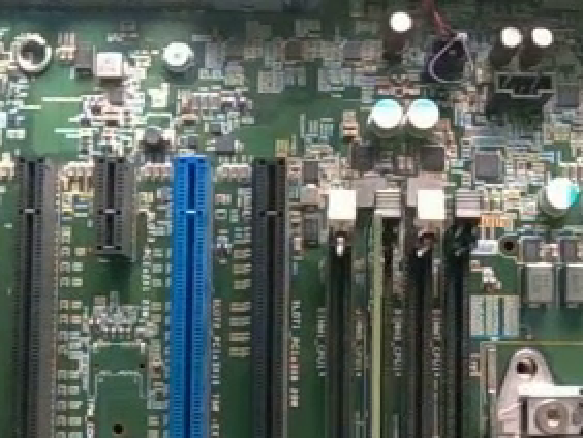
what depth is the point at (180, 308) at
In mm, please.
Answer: Approx. 210 mm
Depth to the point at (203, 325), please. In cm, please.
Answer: Approx. 21.1 cm
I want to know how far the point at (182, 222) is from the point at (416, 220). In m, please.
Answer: Approx. 0.060 m
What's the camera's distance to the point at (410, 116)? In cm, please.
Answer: Approx. 21.6 cm
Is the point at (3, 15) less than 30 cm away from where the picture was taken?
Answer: Yes
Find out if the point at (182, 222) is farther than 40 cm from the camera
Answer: No
